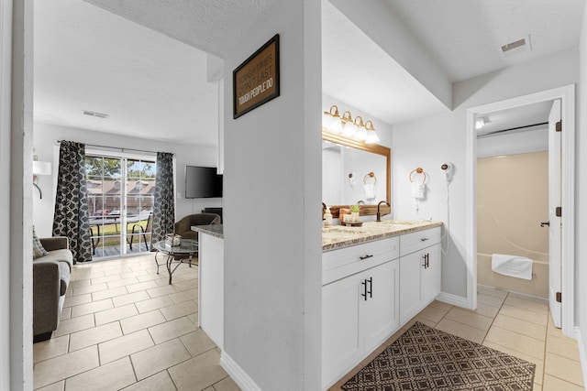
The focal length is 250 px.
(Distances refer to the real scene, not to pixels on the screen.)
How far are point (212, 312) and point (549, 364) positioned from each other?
8.00ft

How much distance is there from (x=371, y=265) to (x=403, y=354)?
720 mm

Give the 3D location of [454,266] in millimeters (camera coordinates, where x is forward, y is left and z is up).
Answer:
(2711, -1719, -764)

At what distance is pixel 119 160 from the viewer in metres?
5.04

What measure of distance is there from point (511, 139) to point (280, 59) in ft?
12.4

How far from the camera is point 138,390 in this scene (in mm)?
1527

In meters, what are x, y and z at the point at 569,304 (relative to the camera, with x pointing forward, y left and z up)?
(2.07, -2.25, -0.89)

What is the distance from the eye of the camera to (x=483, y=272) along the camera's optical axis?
10.8ft

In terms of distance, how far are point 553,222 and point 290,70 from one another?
2.77 m

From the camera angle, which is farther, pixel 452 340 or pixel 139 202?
pixel 139 202

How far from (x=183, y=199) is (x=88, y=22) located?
4.33 metres

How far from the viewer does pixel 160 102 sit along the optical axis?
3.32m

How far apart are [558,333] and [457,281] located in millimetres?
779

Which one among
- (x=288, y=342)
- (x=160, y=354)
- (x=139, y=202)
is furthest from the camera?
(x=139, y=202)

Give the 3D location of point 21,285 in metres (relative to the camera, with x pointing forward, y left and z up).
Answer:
(0.75, 0.81, -0.27)

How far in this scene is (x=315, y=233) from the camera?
47.3 inches

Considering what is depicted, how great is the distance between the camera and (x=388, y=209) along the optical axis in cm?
314

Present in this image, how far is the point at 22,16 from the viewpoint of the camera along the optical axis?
29.6 inches

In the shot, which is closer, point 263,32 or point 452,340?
point 263,32

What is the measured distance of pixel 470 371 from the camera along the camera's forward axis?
1.66 m

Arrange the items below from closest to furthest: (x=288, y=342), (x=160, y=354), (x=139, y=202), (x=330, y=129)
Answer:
(x=288, y=342)
(x=160, y=354)
(x=330, y=129)
(x=139, y=202)

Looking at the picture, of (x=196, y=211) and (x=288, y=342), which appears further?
(x=196, y=211)

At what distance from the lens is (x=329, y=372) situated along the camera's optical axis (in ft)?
4.70
